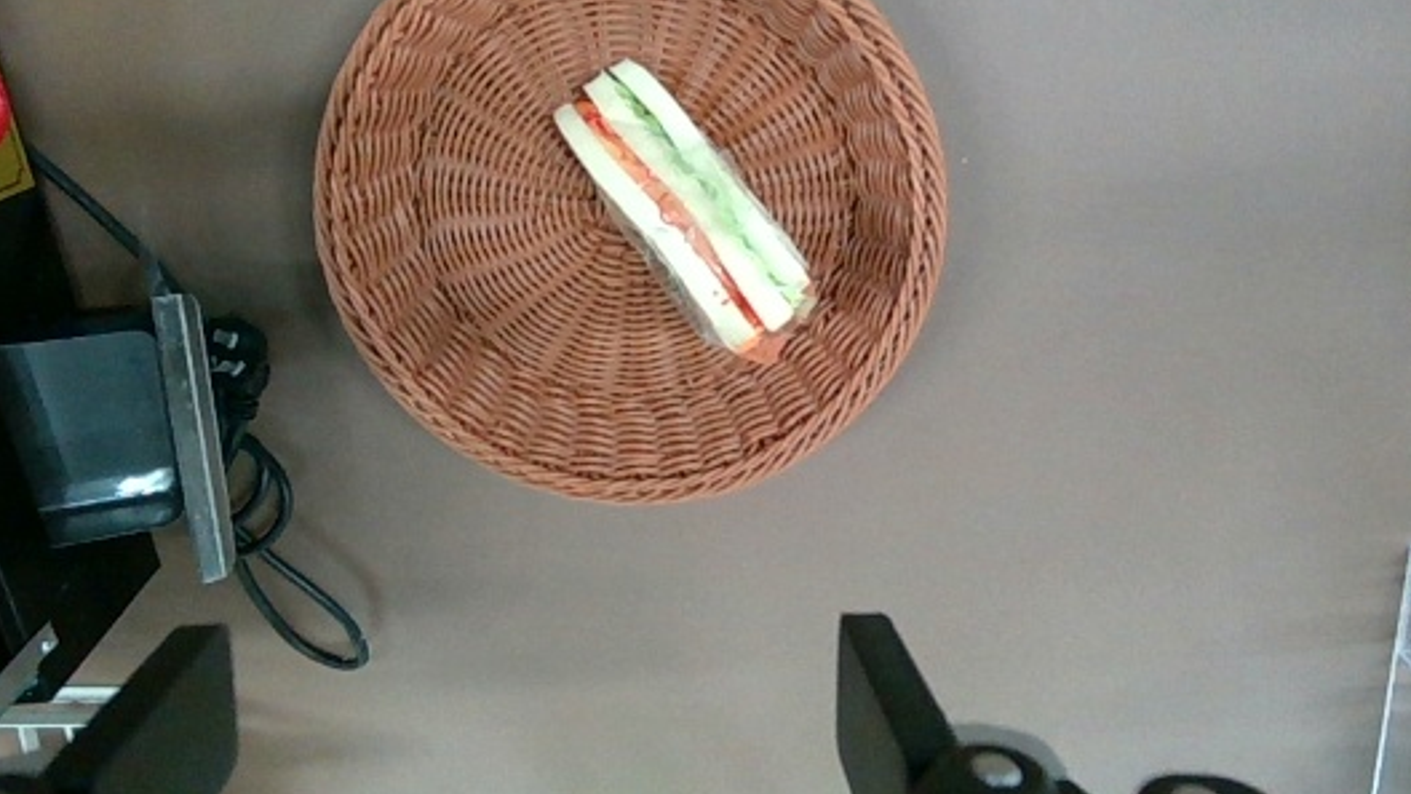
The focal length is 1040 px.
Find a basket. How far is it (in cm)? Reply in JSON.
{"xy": [442, 292], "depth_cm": 53.3}
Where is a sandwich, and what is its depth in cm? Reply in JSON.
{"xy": [690, 212], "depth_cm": 43.7}
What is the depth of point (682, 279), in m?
0.429
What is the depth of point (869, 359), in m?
0.500
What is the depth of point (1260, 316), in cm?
55.1
